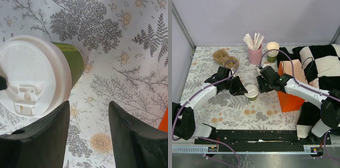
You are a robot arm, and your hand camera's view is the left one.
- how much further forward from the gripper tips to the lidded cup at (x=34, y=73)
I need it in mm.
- 21 millimeters.
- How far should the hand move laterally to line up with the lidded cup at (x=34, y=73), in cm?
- Left: 5.3 centimeters.
